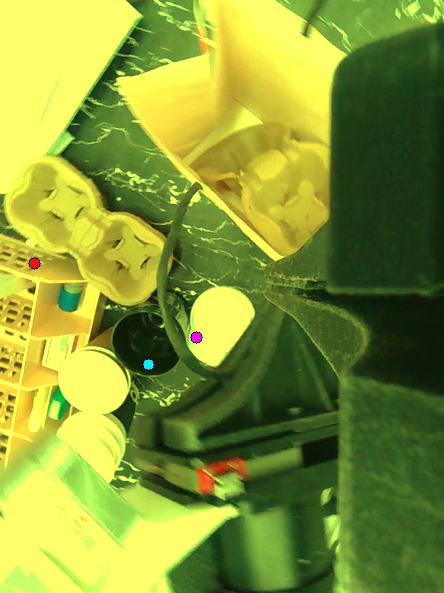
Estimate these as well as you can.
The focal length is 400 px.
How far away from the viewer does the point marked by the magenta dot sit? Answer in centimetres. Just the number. 56.4
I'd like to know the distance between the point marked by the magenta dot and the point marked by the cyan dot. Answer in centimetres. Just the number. 8.0
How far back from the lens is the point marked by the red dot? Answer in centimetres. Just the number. 52.3
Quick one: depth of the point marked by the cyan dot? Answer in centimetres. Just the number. 51.6
